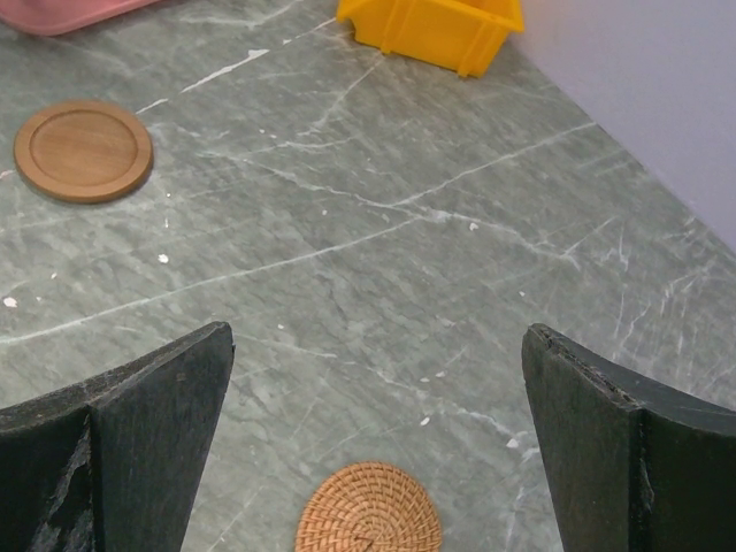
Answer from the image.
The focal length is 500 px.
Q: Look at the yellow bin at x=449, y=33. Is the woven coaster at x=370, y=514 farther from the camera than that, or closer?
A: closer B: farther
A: A
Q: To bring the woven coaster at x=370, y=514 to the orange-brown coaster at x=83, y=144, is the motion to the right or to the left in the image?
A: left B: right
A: A
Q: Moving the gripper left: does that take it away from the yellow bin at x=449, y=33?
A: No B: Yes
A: B
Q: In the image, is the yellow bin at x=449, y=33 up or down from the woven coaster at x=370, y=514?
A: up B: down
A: A
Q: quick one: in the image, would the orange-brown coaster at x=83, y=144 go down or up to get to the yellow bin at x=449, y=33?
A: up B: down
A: A
